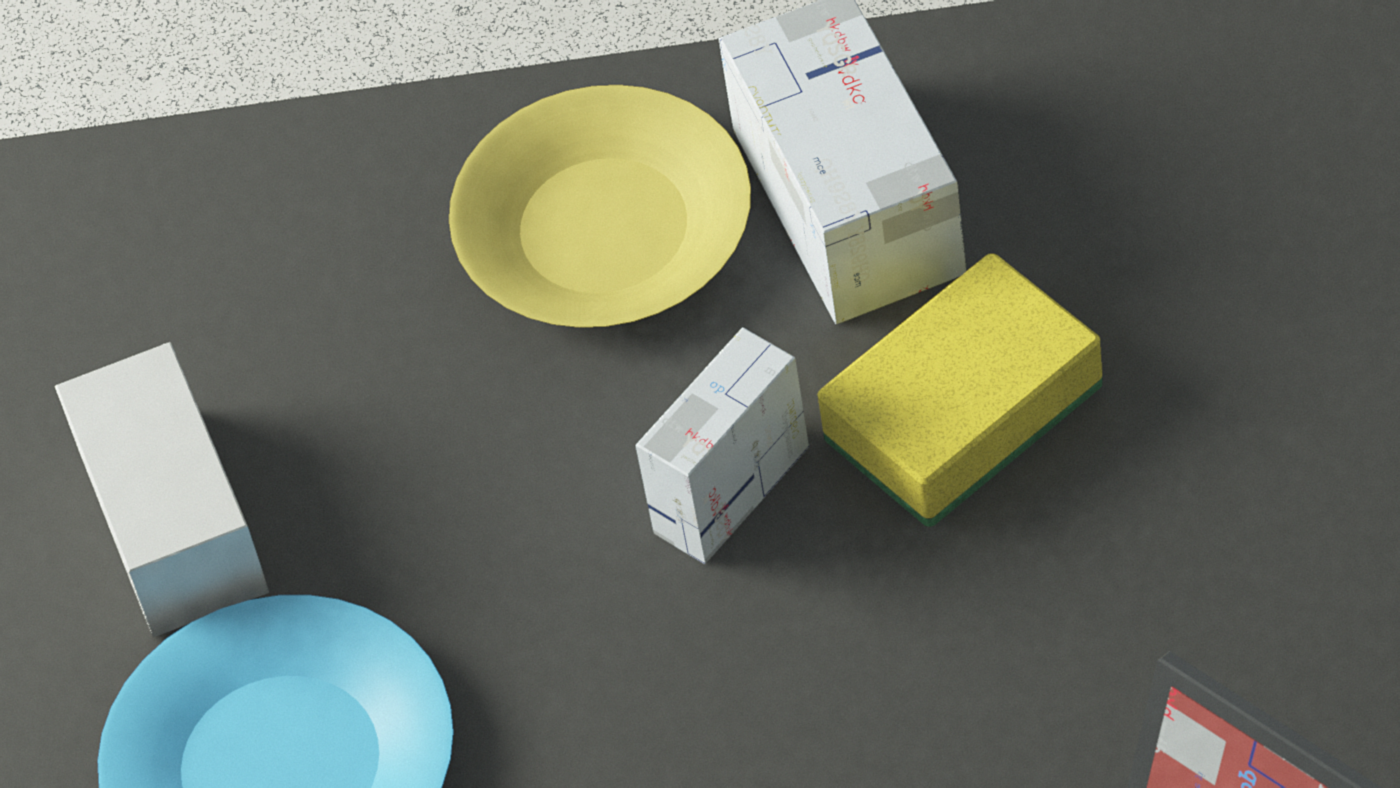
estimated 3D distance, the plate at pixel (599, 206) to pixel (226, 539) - 1 ft
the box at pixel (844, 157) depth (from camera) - 7 ft
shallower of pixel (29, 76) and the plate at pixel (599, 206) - The plate at pixel (599, 206)
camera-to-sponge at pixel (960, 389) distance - 7 ft
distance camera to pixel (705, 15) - 11 ft
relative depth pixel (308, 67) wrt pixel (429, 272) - 4 ft
